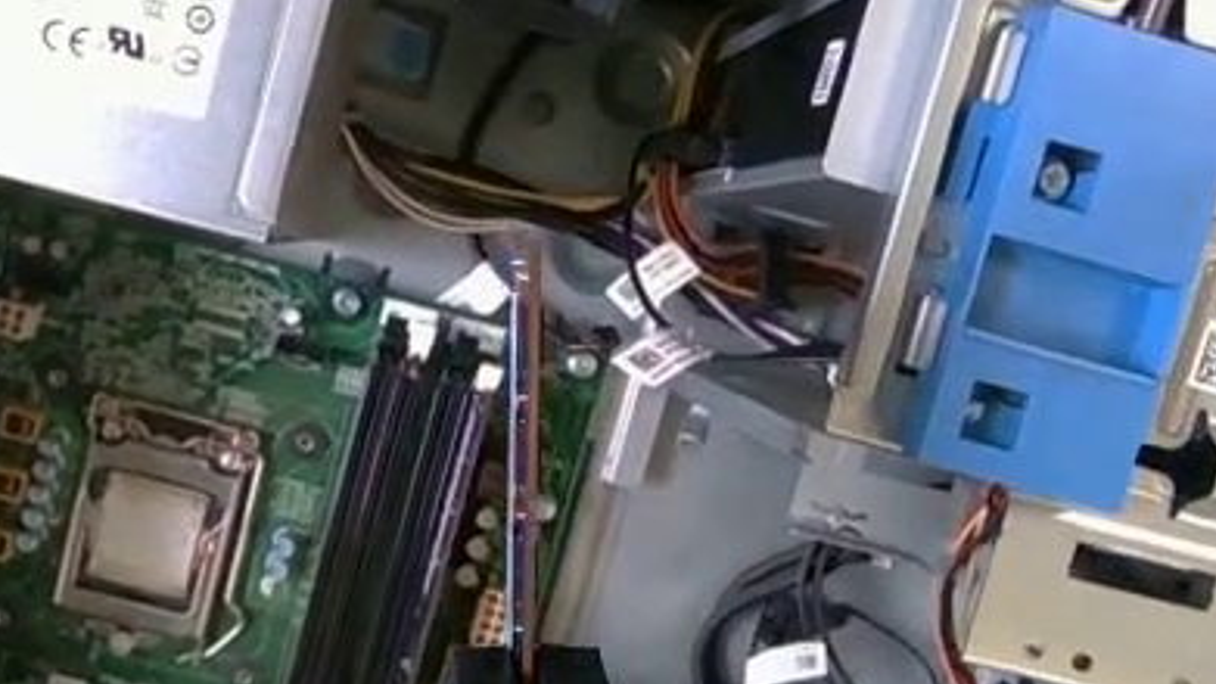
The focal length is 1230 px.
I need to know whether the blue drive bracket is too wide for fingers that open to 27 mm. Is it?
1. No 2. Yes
2
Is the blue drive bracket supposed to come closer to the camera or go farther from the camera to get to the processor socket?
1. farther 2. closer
1
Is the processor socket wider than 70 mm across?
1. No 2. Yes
1
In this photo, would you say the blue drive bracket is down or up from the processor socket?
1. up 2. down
1
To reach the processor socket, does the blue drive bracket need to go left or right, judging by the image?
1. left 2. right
1
